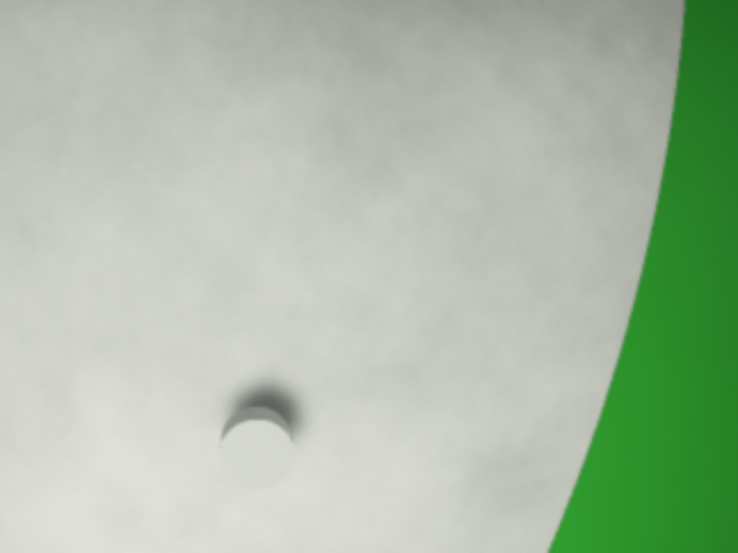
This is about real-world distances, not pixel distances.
Next, the distance between the point at (714, 69) and the point at (672, 439). Roughly is fine. Spell it out.
Answer:
Seventeen centimetres.
Give the depth of the point at (458, 355) relative to the camera. Roughly is fine. Spell it out.
Answer:
Twenty-five centimetres.
The point at (672, 439) and the point at (90, 494): which is further from the camera?
Answer:
The point at (672, 439).
What's the depth to the point at (714, 69)? Roughly is fine. Spell it out.
Answer:
Twenty-six centimetres.
What is the Euclidean distance between the point at (188, 501) and the point at (716, 106)? Roughly is fine. Spell it out.
Answer:
Twenty-nine centimetres.
Estimate depth: the point at (716, 106). Roughly is fine. Spell it out.
Answer:
Twenty-six centimetres.
What's the camera's distance to the point at (528, 314)? Roughly is fine. Spell it out.
Answer:
Twenty-five centimetres.
